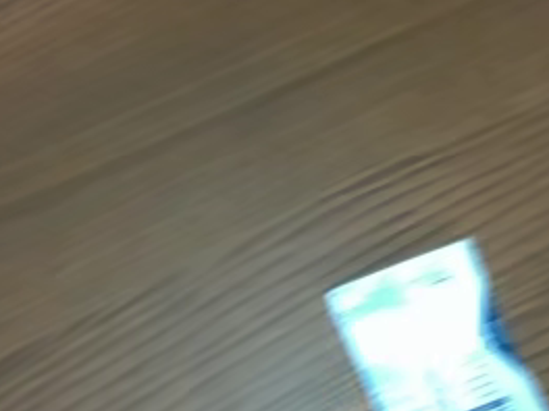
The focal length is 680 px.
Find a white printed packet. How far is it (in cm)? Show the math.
Location: (458, 401)
Edge pixels: (366, 390), (503, 335)
Apparent span = √((503 - 366)² + (390 - 335)²) = 148 px
Actual span ≈ 7.7 cm
Distance from the camera = focal length × actual span / apparent span = 680 × 7.7 / 148 = 35.4 cm
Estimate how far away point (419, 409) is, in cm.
33.7
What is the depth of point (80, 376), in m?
0.396
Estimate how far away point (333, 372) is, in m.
0.385
